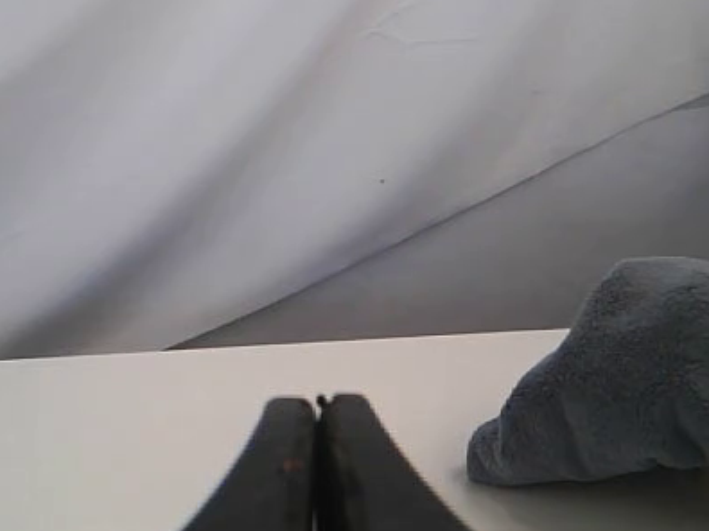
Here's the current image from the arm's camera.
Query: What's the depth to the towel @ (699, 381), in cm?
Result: 32.8
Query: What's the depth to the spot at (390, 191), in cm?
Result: 73.6
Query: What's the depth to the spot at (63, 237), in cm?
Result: 68.4
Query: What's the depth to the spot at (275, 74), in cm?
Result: 66.9
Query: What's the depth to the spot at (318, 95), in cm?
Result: 68.9
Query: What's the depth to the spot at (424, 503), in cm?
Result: 8.9
